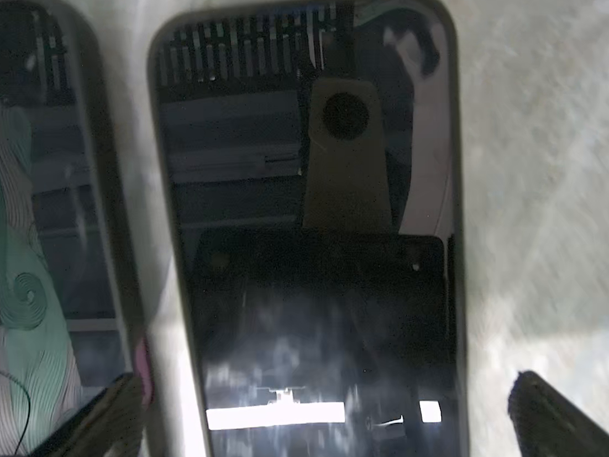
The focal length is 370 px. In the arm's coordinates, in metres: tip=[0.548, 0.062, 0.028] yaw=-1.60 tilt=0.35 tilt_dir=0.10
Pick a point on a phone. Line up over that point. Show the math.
Phone: pixel (307, 93)
Spot straight below the gripper: (321, 369)
Gap right in the image: about -0.003 m
Gap up in the image: about 0.071 m
Image right, in the arm's axes = (cos(yaw), sin(yaw)) = (cos(-1.60), sin(-1.60)) = (-0.029, -1.000)
Image up, in the arm's axes = (-sin(yaw), cos(yaw)) = (1.000, -0.029)
Move = gap right * image right + gap up * image up = -0.003 * (-0.029, -1.000) + 0.071 * (1.000, -0.029) = (0.071, 0.001) m
New position = tip + move = (0.548, 0.062) + (0.071, 0.001) = (0.619, 0.063) m
Length of the move = sqrt(0.071^2 + 0.001^2) = 0.071 m
Lined up before the move (within 0.02 m)? 0.071 >= 0.02, so no
